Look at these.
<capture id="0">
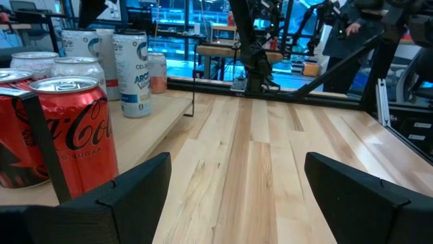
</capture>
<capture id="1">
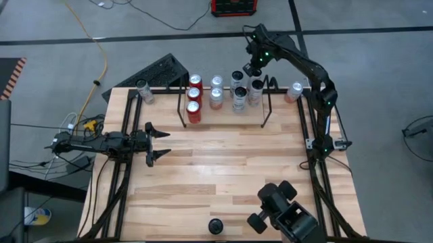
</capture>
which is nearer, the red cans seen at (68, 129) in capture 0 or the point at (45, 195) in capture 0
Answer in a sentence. For the red cans seen at (68, 129) in capture 0 versus the point at (45, 195) in capture 0, closer to the camera is the red cans seen at (68, 129) in capture 0.
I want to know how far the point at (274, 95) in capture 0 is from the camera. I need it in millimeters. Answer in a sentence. The distance from the camera to the point at (274, 95) in capture 0 is 754 mm.
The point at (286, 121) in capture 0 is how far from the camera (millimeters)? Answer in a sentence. The camera sees the point at (286, 121) in capture 0 at a depth of 597 mm.
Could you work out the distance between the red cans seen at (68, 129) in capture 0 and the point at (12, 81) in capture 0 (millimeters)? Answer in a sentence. The distance of the red cans seen at (68, 129) in capture 0 from the point at (12, 81) in capture 0 is about 83 mm.
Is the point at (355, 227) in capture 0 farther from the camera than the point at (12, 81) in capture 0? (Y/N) N
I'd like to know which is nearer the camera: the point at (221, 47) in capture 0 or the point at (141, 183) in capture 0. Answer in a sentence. Between the point at (141, 183) in capture 0 and the point at (221, 47) in capture 0, the nearer to the camera turns out to be the point at (141, 183) in capture 0.
